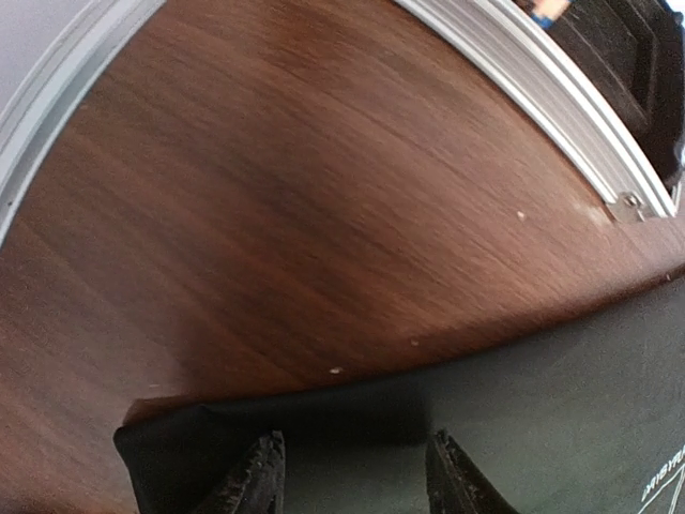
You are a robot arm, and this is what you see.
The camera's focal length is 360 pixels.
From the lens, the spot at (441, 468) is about 80 mm away.
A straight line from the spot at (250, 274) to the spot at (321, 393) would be 39 mm long.
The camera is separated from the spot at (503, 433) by 113 mm.
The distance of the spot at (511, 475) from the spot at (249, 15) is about 192 mm.
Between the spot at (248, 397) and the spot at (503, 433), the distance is 89 mm.
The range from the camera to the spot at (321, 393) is 99 mm.
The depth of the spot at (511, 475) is 114 mm.
